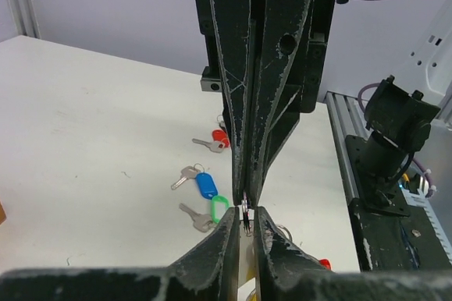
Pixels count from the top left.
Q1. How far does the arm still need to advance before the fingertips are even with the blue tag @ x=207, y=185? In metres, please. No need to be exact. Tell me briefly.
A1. Around 0.16 metres forward.

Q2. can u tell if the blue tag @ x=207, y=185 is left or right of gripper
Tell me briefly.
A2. Looks like left.

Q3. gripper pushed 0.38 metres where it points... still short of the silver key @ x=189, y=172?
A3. no

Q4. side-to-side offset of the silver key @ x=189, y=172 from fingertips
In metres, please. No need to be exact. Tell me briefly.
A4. I'd say 0.08 metres to the left.

